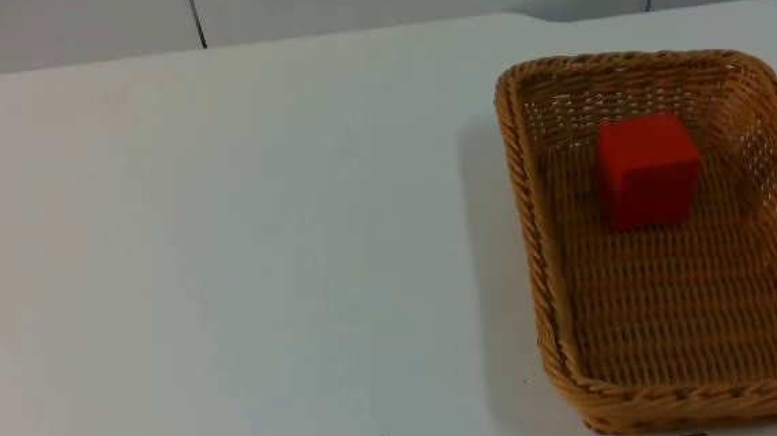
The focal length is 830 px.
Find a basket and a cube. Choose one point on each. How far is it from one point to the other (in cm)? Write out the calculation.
Basket: pixel (535, 256), depth ≈ 45.2 cm
Cube: pixel (650, 169), depth ≈ 49.4 cm
Offset in the image plane ≈ 9.1 cm
Depth offset = 49.4 − 45.2 = 4.2 cm
Distance = √(offset in the image plane² + depth offset²) = √(9.1² + 4.2²) = 10.0 cm
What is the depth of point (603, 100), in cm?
57.6
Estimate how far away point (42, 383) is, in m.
0.484
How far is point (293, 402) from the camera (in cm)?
47.1
